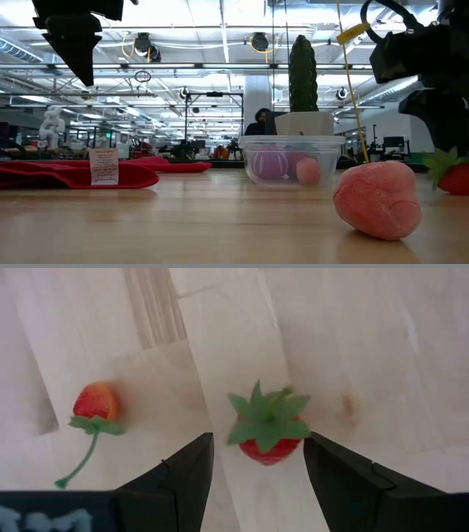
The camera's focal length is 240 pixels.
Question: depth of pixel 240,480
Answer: About 134 millimeters

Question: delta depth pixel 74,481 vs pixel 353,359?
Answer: About 31 millimeters

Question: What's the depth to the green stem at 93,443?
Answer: About 142 millimeters

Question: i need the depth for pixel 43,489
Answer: About 151 millimeters

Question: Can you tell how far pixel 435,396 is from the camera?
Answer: About 115 millimeters

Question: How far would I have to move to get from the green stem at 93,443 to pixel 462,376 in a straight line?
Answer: About 201 millimeters

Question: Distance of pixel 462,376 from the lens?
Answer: About 112 millimeters

